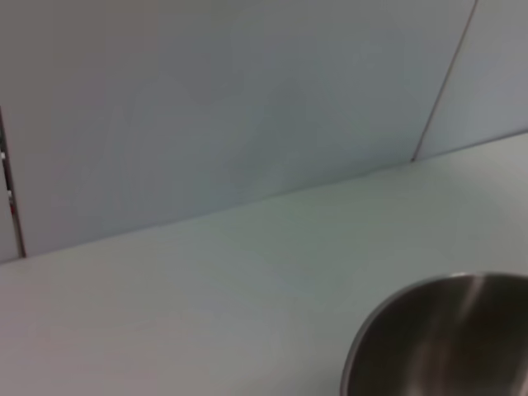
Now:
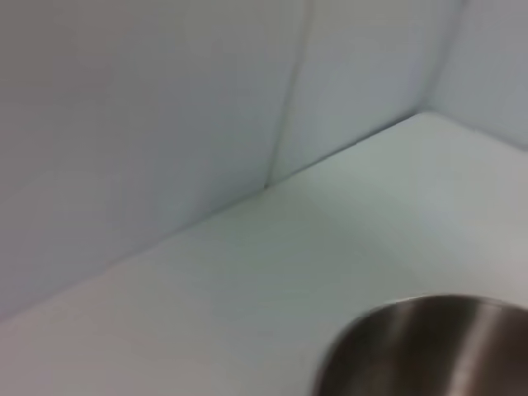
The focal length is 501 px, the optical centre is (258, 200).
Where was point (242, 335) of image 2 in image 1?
[372, 279]
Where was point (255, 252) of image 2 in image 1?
[393, 214]
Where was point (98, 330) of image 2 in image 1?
[248, 248]
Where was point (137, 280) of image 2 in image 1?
[283, 217]
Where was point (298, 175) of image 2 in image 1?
[446, 155]
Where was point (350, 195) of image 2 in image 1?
[500, 181]
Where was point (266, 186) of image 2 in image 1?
[412, 160]
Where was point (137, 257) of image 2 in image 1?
[285, 199]
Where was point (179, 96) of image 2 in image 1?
[349, 52]
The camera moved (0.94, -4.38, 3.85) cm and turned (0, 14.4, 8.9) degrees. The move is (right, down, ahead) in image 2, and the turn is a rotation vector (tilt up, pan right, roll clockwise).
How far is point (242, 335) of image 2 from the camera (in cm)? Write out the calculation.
Same point in image 1: (372, 279)
Lens distortion: small
Without the rotation = (372, 279) rotated by (0, -14.4, -8.9) degrees = (255, 268)
Disparity in y = 268 - 335 = -67 px
Pixels from centre = 268 - 200 = 68 px
Depth = (focal length · move down - pixels from centre · move ahead) / disparity = (501 · (-4.38) - 68 · 3.85) / (-67) = (-2194.38 - 261.8) / (-67) = -2456.18 / (-67) = 36.7 cm
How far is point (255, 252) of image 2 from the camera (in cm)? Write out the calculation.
Same point in image 1: (393, 214)
Lens distortion: small
Without the rotation = (393, 214) rotated by (0, -14.4, -8.9) degrees = (265, 203)
Disparity in y = 203 - 252 = -49 px
Pixels from centre = 203 - 200 = 3 px
Depth = (focal length · move down - pixels from centre · move ahead) / disparity = (501 · (-4.38) - 3 · 3.85) / (-49) = (-2194.38 - 11.55) / (-49) = -2205.93 / (-49) = 45.0 cm
